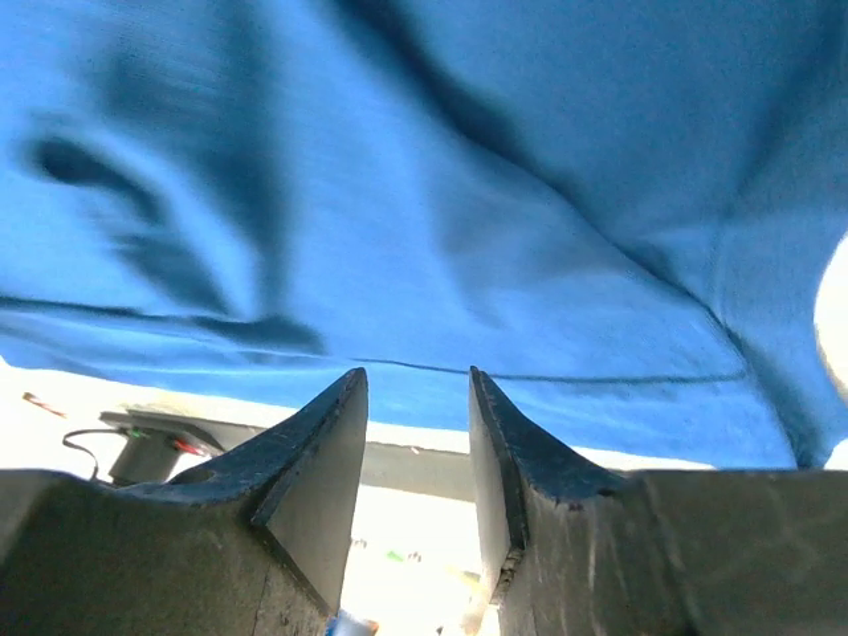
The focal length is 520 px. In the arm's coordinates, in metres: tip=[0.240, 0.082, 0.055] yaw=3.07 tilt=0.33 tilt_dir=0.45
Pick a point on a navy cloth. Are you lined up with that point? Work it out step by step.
Navy cloth: pixel (581, 199)
Spot straight below the gripper: (459, 258)
Offset right in the picture ≈ 0.031 m
Offset up in the picture ≈ 0.039 m
Picture right, in the arm's axes = (cos(yaw), sin(yaw)) = (cos(3.07), sin(3.07)) = (-0.997, 0.072)
Picture up, in the arm's axes = (-sin(yaw), cos(yaw)) = (-0.072, -0.997)
Move = offset right × picture right + offset up × picture up = 0.031 × (-0.997, 0.072) + 0.039 × (-0.072, -0.997) = (-0.034, -0.037) m
Target = tip + move = (0.240, 0.082) + (-0.034, -0.037) = (0.206, 0.045) m
Distance to move = √((-0.034)² + (-0.037)²) = 0.050 m
Lined up (within 0.02 m)? 0.050 ≥ 0.02, so no
